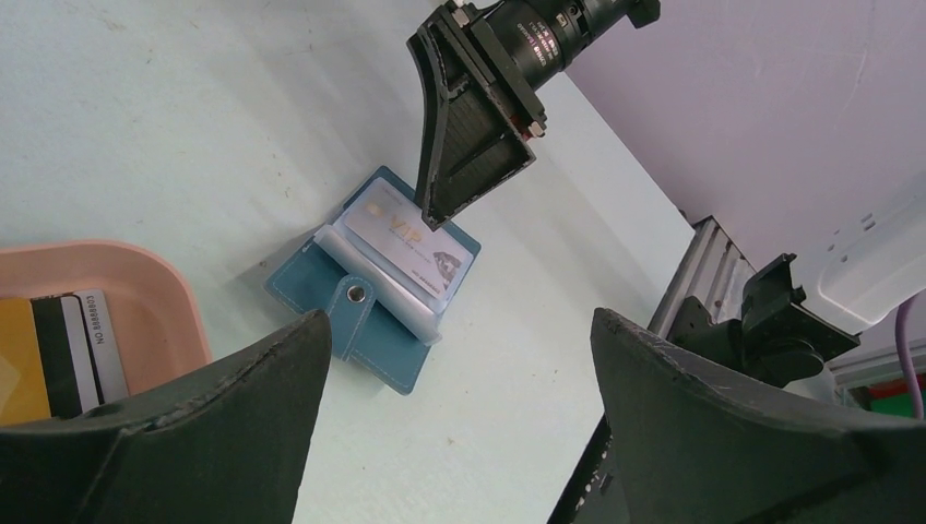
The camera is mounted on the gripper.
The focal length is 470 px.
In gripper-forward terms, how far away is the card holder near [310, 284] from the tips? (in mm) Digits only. 81
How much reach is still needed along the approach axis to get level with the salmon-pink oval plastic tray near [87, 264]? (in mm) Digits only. 54
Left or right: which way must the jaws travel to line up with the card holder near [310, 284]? left
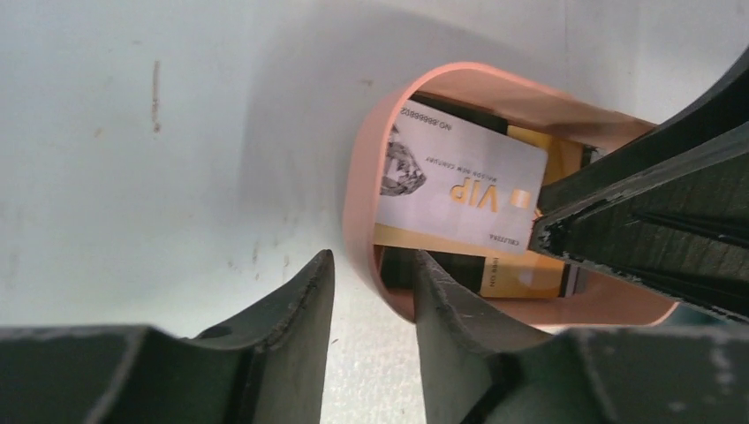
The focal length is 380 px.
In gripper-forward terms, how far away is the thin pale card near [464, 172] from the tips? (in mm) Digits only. 42
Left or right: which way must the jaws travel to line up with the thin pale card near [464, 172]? right
